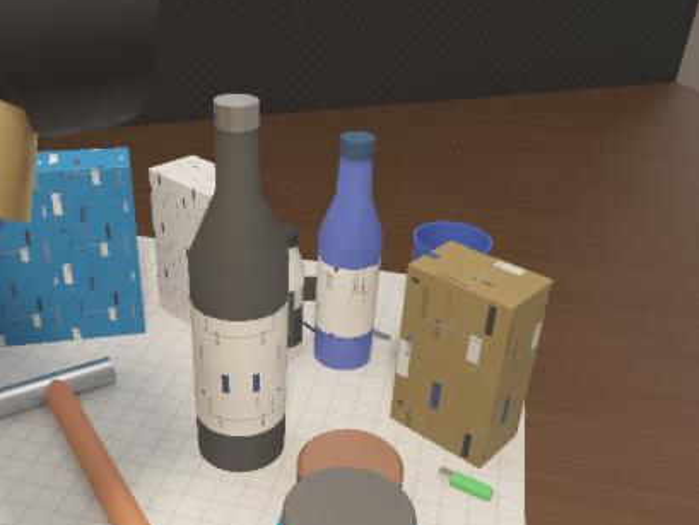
the hammer @ x=103, y=476 depth (from camera): 56.6 cm
point x=159, y=238 depth (from camera): 78.8 cm
point x=552, y=313 depth (from camera): 209.1 cm
the bottle @ x=349, y=262 depth (from camera): 69.6 cm
